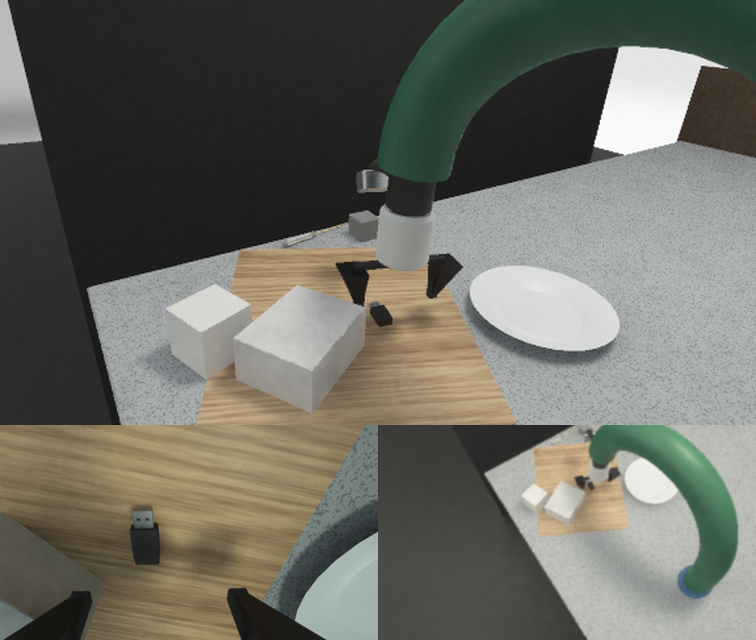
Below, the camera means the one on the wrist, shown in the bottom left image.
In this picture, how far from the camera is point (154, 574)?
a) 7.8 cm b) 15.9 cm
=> b
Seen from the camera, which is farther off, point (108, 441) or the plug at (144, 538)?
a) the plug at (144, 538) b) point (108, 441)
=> a
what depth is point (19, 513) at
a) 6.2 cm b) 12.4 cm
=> b
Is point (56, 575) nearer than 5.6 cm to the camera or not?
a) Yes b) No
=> b
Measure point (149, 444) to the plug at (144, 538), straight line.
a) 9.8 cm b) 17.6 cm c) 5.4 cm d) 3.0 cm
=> c
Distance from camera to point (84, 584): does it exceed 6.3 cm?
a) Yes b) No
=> a
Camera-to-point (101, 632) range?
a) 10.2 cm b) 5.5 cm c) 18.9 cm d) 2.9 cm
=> c
